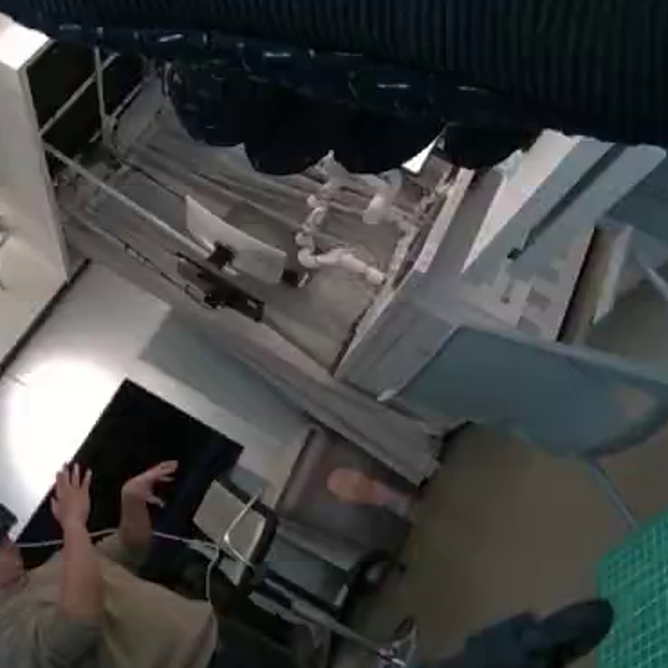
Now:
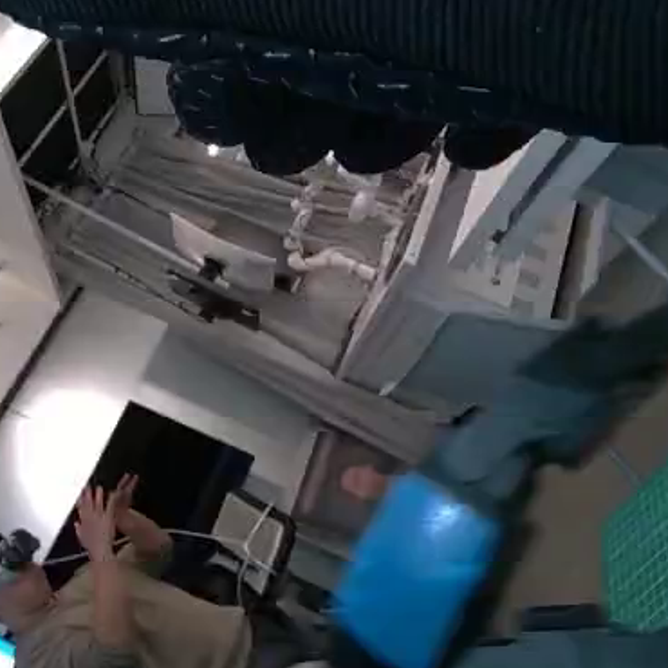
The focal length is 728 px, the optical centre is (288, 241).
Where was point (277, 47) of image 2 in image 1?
on the gripper
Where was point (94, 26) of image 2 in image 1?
on the gripper
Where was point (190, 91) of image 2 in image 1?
on the gripper
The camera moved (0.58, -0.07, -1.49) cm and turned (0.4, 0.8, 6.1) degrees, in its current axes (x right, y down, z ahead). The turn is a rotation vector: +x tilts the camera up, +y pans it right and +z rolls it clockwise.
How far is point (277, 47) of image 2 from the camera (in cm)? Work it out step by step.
Match in image 1: it moves with the camera, so can't triangulate
Depth ≈ 8.8 cm
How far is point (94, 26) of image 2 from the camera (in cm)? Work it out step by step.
Match in image 1: it moves with the camera, so can't triangulate
Depth ≈ 9.4 cm
